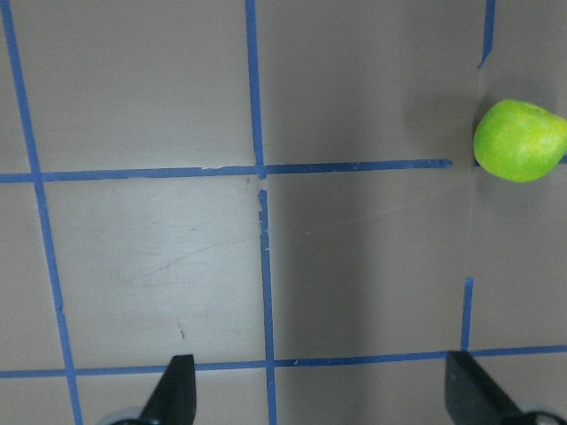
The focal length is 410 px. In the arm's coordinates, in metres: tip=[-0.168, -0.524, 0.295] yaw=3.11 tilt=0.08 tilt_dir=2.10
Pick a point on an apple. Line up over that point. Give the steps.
Apple: pixel (520, 139)
Going straight down, the gripper lands at: (286, 216)
Error right in the image ≈ 0.215 m
Error up in the image ≈ 0.082 m
Image right, in the arm's axes = (cos(yaw), sin(yaw)) = (cos(3.11), sin(3.11)) = (-1.000, 0.032)
Image up, in the arm's axes = (-sin(yaw), cos(yaw)) = (-0.032, -1.000)
Move = error right * image right + error up * image up = 0.215 * (-1.000, 0.032) + 0.082 * (-0.032, -1.000) = (-0.218, -0.075) m
Target = tip + move = (-0.168, -0.524) + (-0.218, -0.075) = (-0.386, -0.599) m
Length of the move = sqrt((-0.218)^2 + (-0.075)^2) = 0.231 m
Already lined up (within 0.02 m)? 0.231 >= 0.02, so no
